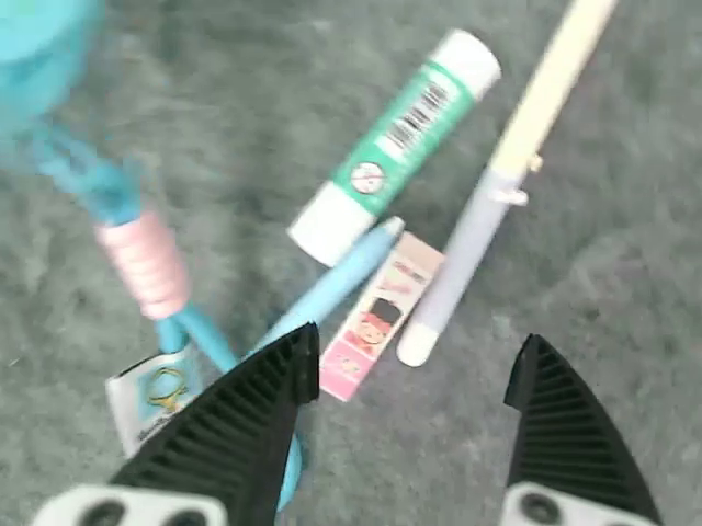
The estimated distance from the green glue stick at pixel [402, 132] to the pink bead at pixel [143, 264] is 8.5 cm.
The pink bead at pixel [143, 264] sits 13.2 cm from the camera.
In this photo, of the small pink eraser at pixel [378, 318] and the tag at pixel [154, 382], the one closer to the camera is the tag.
